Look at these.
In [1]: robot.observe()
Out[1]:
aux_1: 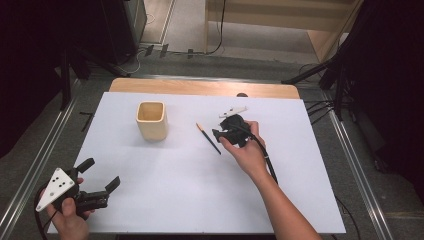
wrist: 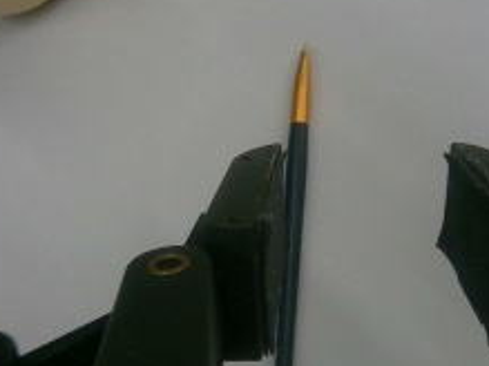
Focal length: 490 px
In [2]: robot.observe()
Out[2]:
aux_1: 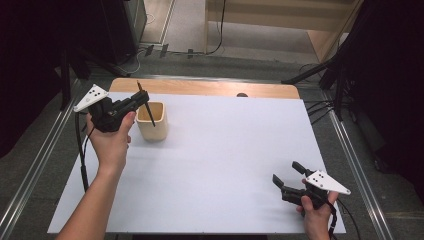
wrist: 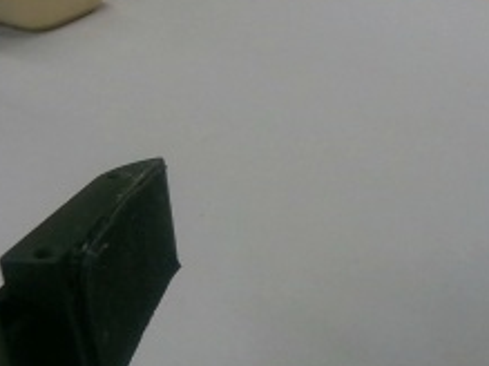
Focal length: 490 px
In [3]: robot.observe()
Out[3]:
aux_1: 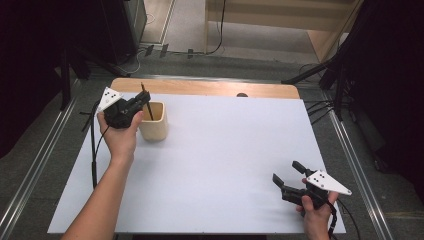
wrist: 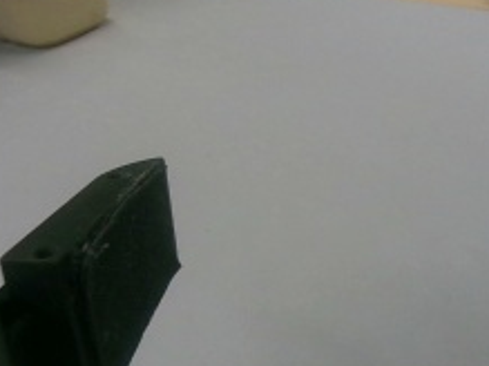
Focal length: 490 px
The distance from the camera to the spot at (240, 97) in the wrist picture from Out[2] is 29.3 centimetres.
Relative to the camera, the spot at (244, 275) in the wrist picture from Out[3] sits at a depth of 19.2 centimetres.
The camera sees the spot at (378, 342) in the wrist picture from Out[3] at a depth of 15.5 centimetres.
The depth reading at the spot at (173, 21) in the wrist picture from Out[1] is 23.0 centimetres.
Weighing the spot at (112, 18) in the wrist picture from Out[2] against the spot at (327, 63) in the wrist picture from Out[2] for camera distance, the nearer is the spot at (327, 63) in the wrist picture from Out[2].
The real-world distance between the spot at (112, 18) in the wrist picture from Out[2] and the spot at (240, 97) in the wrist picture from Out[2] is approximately 19.5 centimetres.
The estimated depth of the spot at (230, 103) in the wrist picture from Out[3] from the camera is 30.7 centimetres.
